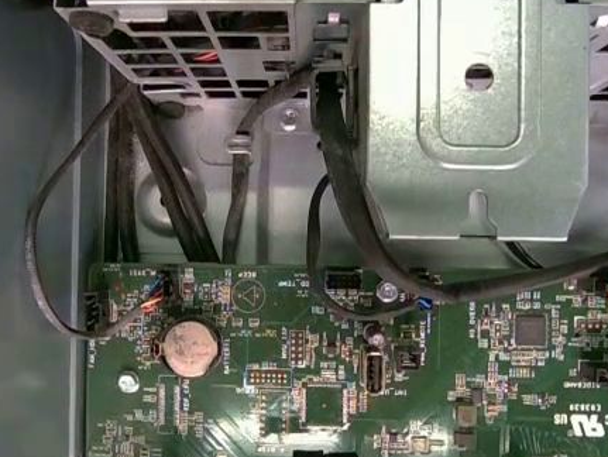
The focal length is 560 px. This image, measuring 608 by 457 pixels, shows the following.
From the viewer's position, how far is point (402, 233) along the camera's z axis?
123 mm

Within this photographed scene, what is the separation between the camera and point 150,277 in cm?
20.4

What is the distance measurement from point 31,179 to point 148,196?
0.188 ft

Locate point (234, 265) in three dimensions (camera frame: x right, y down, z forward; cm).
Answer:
(-2.6, 1.4, 20.5)

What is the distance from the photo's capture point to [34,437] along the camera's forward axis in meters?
0.17

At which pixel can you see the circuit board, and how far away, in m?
(213, 442), 0.202 m

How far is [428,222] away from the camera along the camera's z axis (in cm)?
12.2

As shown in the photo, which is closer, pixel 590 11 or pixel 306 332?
pixel 590 11

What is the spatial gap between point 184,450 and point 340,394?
0.06m

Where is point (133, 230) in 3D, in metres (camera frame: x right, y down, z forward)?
(-0.068, 0.001, 0.220)

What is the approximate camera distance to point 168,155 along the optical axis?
0.21 m

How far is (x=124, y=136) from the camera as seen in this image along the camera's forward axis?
218 millimetres

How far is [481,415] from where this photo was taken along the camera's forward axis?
0.20 meters

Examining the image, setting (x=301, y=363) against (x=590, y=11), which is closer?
(x=590, y=11)

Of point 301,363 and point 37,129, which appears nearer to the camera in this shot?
point 37,129

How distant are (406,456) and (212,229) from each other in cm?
11.2

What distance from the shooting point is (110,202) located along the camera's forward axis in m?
0.22

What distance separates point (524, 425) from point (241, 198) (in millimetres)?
134
